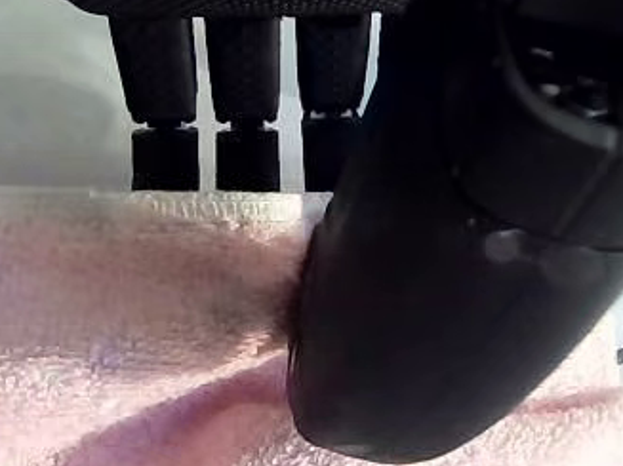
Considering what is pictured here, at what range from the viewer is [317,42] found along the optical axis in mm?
118

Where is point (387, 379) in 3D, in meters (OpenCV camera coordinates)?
(0.011, 0.021, 0.085)

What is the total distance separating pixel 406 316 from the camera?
0.077 m

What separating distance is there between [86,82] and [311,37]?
0.340ft

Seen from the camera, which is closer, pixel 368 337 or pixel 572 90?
pixel 572 90

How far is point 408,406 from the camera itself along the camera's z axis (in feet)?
0.288

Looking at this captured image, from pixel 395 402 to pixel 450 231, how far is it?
3.4 centimetres

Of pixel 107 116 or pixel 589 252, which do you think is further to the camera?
pixel 107 116

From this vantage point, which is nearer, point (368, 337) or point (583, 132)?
point (583, 132)

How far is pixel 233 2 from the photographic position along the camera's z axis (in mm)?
65

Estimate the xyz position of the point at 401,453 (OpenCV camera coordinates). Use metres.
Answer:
(0.015, 0.037, 0.098)

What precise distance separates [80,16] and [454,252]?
0.169 metres

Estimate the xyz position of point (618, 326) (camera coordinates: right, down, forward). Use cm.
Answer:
(11.5, 3.5, 21.6)

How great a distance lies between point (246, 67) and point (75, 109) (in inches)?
3.56

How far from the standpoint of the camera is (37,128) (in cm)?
18.8

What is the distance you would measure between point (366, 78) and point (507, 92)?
8.8 centimetres

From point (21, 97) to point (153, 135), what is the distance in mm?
95

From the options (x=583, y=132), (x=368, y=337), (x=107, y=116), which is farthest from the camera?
(x=107, y=116)

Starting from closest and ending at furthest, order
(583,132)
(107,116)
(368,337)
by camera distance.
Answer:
(583,132)
(368,337)
(107,116)

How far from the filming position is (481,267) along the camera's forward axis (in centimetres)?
6.7

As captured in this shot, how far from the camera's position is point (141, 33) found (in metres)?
0.111

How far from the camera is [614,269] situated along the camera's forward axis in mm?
65

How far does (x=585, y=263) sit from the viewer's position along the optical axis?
63 mm
